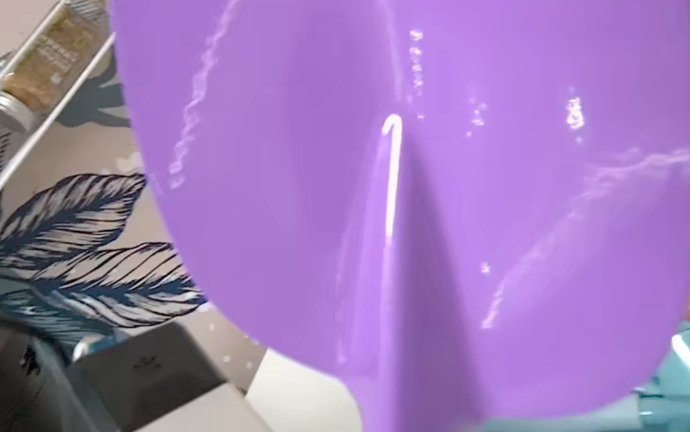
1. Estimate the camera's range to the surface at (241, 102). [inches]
3 inches
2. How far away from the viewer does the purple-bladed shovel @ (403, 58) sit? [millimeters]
64 millimeters
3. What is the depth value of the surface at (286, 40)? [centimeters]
7 centimeters
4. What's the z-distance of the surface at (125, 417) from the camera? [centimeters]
13 centimeters
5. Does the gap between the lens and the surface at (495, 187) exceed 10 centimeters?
No
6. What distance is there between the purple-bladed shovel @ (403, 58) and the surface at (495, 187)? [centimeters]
2 centimeters
